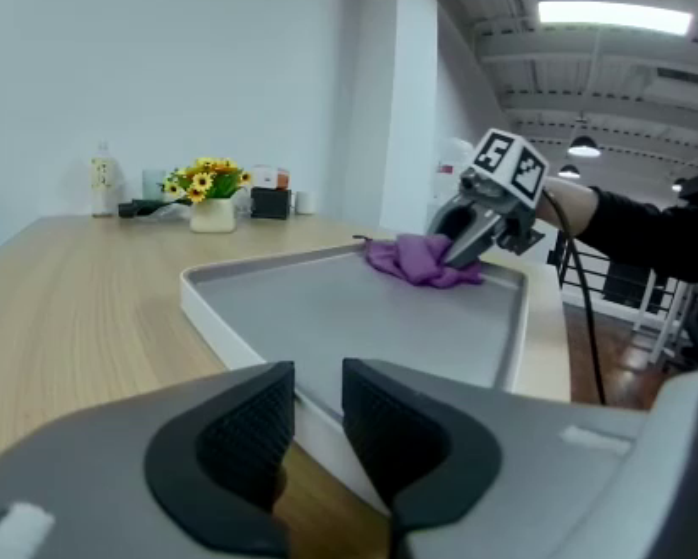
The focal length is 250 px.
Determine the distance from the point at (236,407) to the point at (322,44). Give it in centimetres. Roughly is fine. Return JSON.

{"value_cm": 138}

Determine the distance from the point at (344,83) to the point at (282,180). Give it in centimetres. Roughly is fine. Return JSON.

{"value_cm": 74}

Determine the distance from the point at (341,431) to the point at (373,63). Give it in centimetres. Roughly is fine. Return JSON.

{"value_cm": 145}

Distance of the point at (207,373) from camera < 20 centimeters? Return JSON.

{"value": true}

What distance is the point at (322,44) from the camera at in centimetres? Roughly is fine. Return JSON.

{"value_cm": 88}

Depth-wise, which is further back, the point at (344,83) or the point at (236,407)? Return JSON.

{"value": "point at (344,83)"}

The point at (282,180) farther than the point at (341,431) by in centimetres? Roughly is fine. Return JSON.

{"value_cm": 64}

